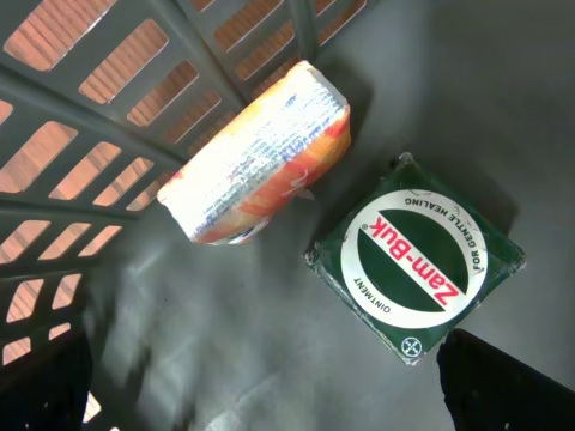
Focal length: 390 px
Input: Can I get the width of the teal packet?
A. 121 millimetres B. 16 millimetres C. 62 millimetres D. 32 millimetres
Output: C. 62 millimetres
Input: What is the depth value of the teal packet?
A. 155 millimetres B. 489 millimetres C. 275 millimetres
Output: A. 155 millimetres
